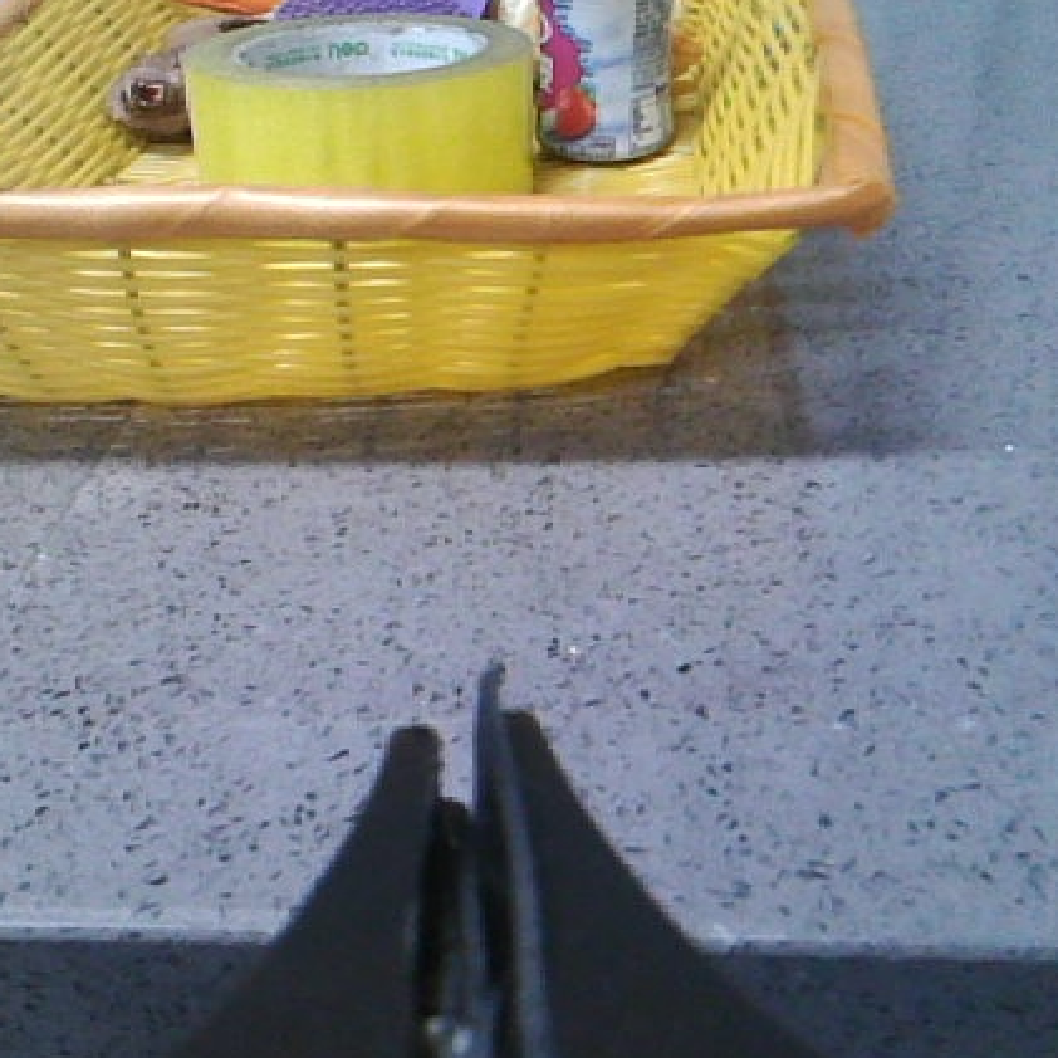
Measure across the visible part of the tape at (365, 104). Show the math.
Actual size ≈ 10.6 cm
Edge pixels: (187, 104), (534, 104)
Size in the image = 534 - 187 = 347 px
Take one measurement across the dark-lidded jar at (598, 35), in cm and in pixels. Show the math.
Actual size ≈ 4.3 cm
Edge pixels: (541, 35), (672, 35)
Size in the image = 672 - 541 = 131 px
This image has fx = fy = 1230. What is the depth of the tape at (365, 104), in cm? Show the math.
Depth = focal length · actual size / size in the image = 1230 · 10.6 / 347 = 37.6 cm
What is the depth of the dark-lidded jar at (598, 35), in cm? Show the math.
Depth = focal length · actual size / size in the image = 1230 · 4.3 / 131 = 40.4 cm
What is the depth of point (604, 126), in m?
0.422
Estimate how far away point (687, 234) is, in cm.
25.2
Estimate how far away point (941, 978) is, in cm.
17.3
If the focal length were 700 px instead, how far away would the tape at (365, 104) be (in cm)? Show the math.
Depth = focal length · actual size / size in the image = 700 · 10.6 / 347 = 21.4 cm
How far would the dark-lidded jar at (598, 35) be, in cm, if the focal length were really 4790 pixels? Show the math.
Depth = focal length · actual size / size in the image = 4790 · 4.3 / 131 = 157.2 cm
